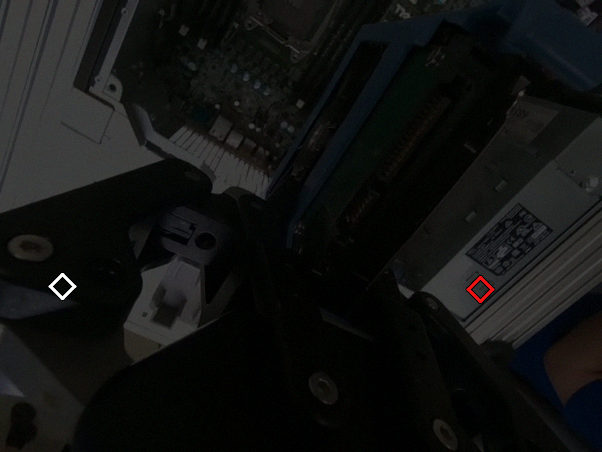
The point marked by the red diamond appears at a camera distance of 367 mm.
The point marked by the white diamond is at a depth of 62 mm.
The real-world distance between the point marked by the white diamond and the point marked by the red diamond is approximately 380 mm.
